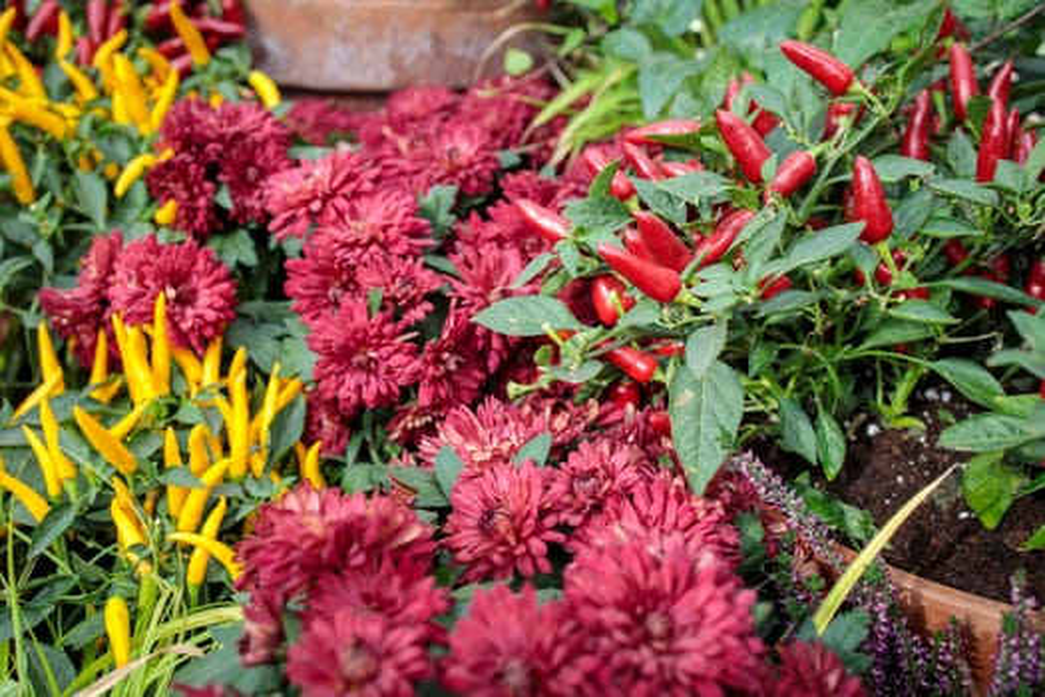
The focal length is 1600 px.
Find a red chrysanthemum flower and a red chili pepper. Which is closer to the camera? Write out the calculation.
Red chrysanthemum flower: at (327, 538), depth: about 43.5 cm
Red chili pepper: at (643, 273), depth: about 50.4 cm
Depths: 43.5 < 50.4
Closer to the camera: red chrysanthemum flower
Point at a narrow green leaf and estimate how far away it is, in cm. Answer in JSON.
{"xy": [705, 419], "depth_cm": 50.1}
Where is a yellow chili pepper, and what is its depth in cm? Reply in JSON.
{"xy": [239, 427], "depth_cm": 57.6}
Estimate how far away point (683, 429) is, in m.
0.499
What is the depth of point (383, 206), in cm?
61.0
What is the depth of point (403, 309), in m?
0.593
